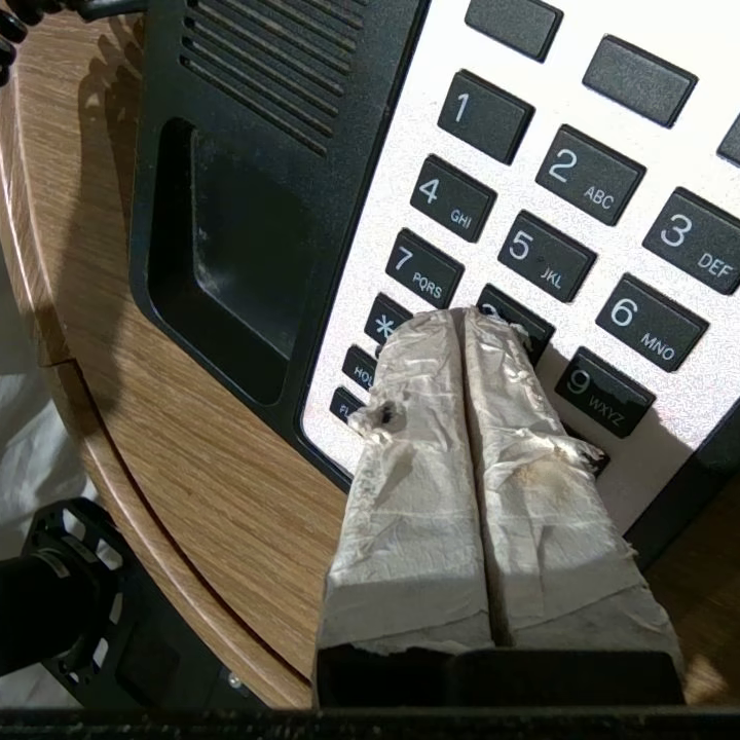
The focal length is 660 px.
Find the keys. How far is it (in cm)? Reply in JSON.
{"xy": [590, 176], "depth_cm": 10.0}
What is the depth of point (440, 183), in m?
0.115
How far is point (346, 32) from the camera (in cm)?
11.7
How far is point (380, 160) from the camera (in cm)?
12.1
